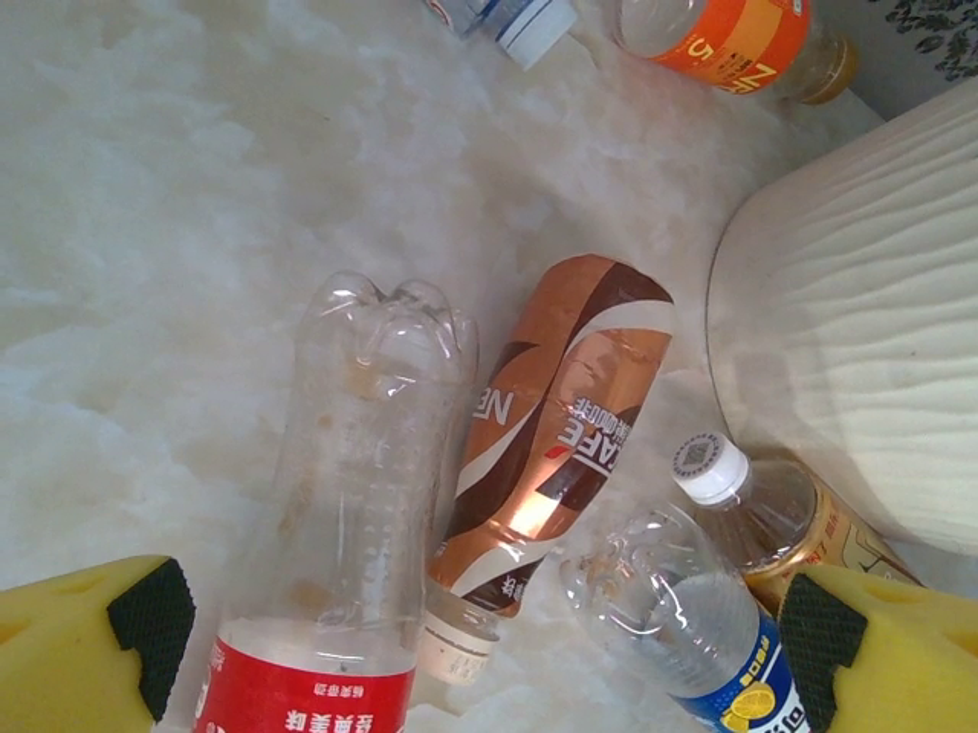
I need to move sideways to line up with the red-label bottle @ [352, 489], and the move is 4.0 centimeters to the left.
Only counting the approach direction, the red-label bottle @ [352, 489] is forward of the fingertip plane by 7.8 centimeters.
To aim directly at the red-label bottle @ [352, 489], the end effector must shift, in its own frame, down.
